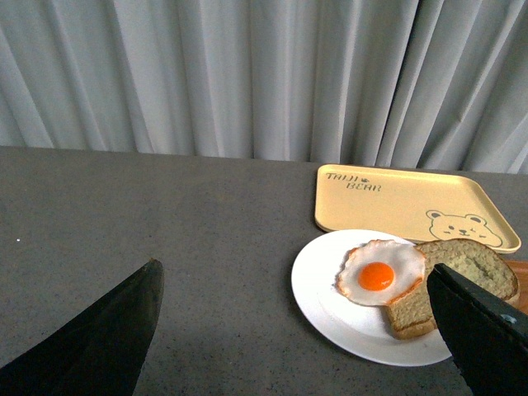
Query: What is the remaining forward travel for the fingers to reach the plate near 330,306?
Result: around 193 mm
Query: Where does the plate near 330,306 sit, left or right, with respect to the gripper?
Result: right
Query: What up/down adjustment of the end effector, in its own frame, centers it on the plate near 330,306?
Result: 226 mm down
